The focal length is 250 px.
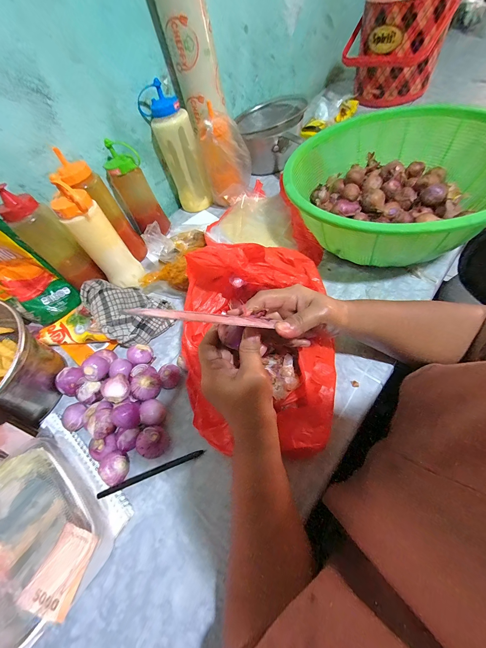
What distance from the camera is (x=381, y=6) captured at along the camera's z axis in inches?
25.08

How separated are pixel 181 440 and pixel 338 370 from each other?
0.25 metres

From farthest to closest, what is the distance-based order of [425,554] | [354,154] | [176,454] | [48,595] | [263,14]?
1. [263,14]
2. [354,154]
3. [176,454]
4. [48,595]
5. [425,554]

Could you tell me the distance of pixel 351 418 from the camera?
1.107 ft

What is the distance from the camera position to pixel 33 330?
1.692ft

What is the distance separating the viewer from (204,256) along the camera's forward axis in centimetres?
35.1

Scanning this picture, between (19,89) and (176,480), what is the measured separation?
625 mm

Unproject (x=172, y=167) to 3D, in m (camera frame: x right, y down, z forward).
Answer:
(-0.166, -0.369, 0.597)

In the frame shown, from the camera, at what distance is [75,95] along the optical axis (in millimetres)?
442

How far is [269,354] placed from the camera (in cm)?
36.2

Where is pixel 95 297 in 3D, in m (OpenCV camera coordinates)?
(-0.268, -0.049, 0.462)

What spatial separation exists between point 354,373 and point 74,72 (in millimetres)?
674

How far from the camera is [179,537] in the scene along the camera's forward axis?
0.29 meters

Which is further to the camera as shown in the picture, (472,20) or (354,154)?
(472,20)

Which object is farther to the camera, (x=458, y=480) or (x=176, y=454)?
(x=176, y=454)

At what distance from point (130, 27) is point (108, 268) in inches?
17.19

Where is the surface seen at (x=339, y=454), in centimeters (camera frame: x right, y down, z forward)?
(12.2, 16.4, 32.0)

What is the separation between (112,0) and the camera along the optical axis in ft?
1.41

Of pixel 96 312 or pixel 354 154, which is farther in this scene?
pixel 354 154

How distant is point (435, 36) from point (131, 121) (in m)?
0.80

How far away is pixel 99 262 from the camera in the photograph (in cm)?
48.7

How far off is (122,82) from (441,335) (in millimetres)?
700

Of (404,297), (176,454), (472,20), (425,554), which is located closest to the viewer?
(425,554)
